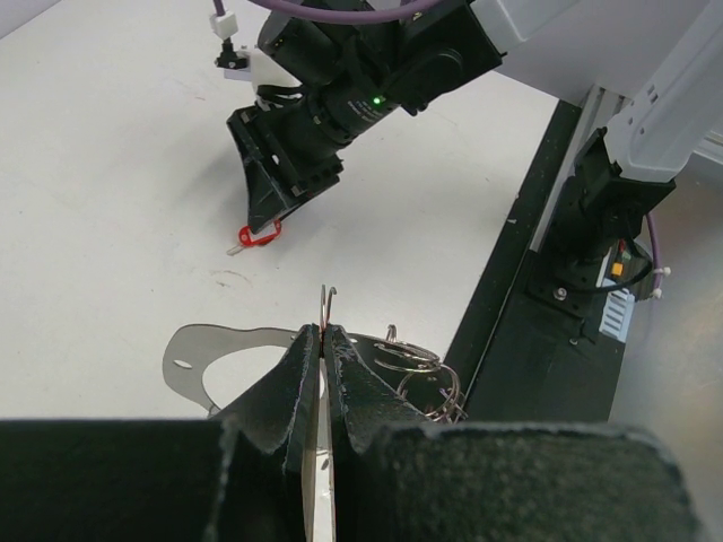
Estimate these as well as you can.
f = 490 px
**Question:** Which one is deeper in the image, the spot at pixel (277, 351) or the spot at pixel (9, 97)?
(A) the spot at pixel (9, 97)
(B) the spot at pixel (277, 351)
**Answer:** (A) the spot at pixel (9, 97)

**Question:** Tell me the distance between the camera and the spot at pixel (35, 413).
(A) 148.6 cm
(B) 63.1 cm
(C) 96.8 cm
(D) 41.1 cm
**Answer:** (D) 41.1 cm

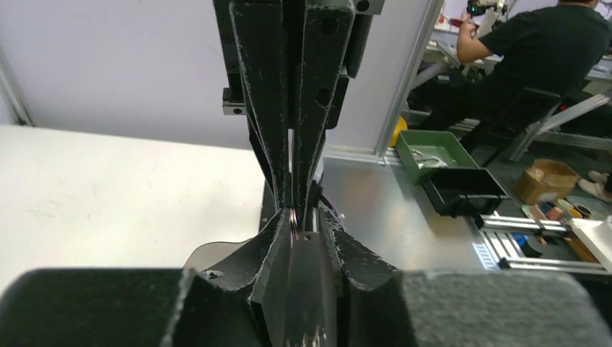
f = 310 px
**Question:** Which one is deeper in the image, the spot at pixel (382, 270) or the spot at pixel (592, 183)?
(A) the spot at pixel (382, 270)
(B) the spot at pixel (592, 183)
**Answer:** (B) the spot at pixel (592, 183)

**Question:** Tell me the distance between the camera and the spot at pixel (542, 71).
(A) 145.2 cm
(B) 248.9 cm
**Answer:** (A) 145.2 cm

